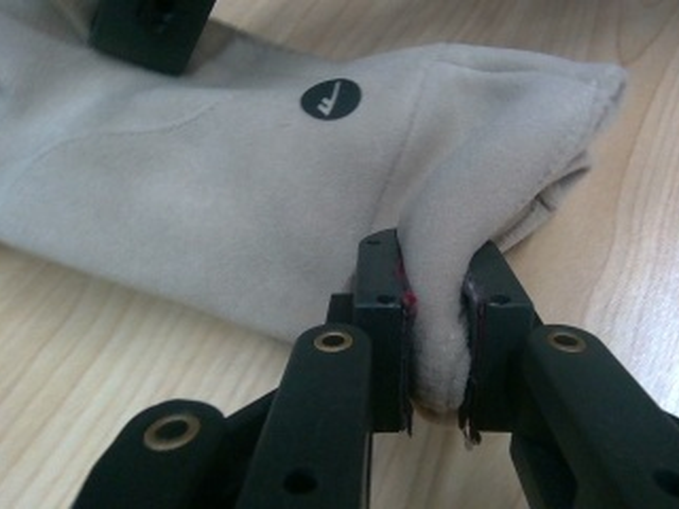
Say which is nearer to the lens: the spot at pixel (527, 147) or the spot at pixel (155, 41).
=> The spot at pixel (527, 147), it seems.
Along the viewing direction, how far away is the spot at pixel (529, 401)? Roughly is fine.
=> It's about 7 cm away.
Find the distance between the spot at pixel (155, 41) and the spot at pixel (300, 196). Roughly is fine.
=> I get 5 cm.
How far is the spot at pixel (300, 196) from where the picture was taken? Roughly is fine.
=> The depth is 11 cm.
Find the depth of the spot at pixel (332, 107). Roughly is fine.
=> The depth is 12 cm.
What is the depth value of the spot at pixel (597, 255)? Roughly is fine.
=> I'd say 12 cm.
Work out how far the spot at pixel (306, 172) is from the camera's viewpoint. Roughly is fine.
=> The camera is 11 cm from the spot at pixel (306, 172).
